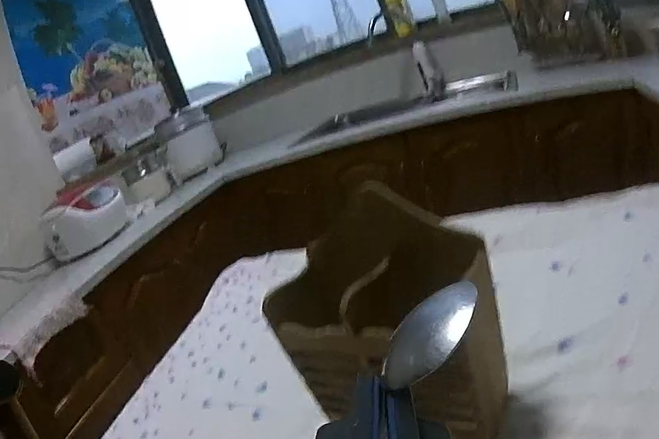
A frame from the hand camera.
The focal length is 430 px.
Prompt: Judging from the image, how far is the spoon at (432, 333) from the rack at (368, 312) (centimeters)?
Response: 18.4 centimeters

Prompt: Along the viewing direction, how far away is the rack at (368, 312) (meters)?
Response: 0.292 meters

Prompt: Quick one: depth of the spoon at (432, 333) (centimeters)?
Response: 10.9 centimeters

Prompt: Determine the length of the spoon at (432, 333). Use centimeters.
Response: 3.6 centimeters

